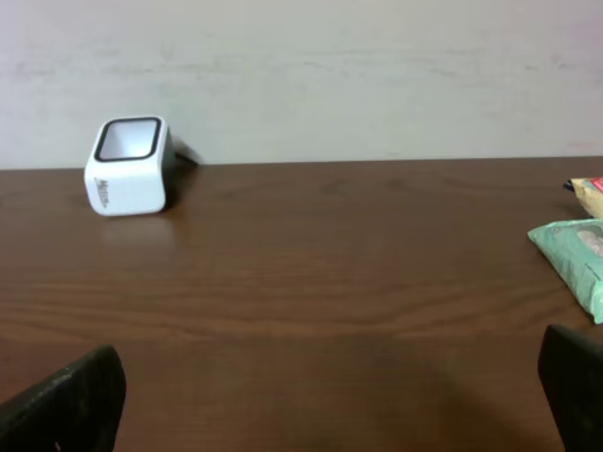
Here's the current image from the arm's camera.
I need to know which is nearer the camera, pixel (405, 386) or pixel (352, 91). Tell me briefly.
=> Pixel (405, 386), it seems.
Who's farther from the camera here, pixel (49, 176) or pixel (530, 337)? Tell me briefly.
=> Pixel (49, 176).
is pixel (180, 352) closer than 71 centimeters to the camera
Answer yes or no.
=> yes
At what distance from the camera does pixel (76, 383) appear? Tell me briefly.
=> Roughly 7.8 centimeters from the viewpoint.
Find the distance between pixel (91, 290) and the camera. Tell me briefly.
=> About 38.4 centimeters from the camera.
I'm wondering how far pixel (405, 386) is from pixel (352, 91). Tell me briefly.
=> ~40.3 centimeters
